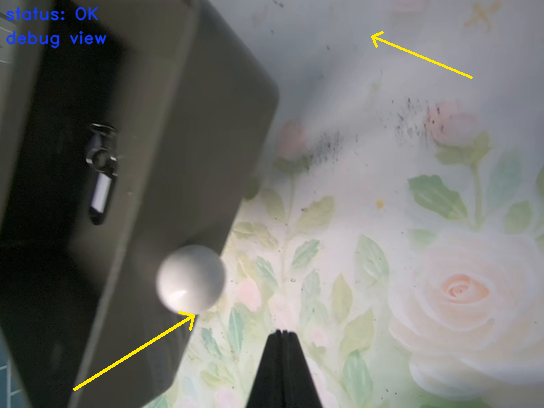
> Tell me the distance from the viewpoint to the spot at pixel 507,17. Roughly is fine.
19 cm.
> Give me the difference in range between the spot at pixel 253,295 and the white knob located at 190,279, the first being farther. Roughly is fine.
20 cm.
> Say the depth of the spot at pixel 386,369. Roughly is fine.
21 cm.
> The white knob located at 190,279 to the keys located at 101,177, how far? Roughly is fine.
13 cm.
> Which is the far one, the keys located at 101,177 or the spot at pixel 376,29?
The spot at pixel 376,29.
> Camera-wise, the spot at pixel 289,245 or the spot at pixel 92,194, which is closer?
The spot at pixel 92,194.
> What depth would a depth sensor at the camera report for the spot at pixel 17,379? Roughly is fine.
12 cm.
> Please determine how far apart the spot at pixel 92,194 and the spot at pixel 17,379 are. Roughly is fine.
12 cm.
